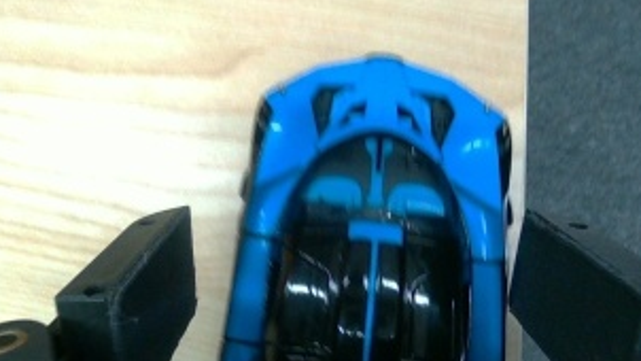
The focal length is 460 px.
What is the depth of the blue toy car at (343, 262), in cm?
9.2
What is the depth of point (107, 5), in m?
0.170
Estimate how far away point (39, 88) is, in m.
0.158
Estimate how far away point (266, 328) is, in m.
0.085
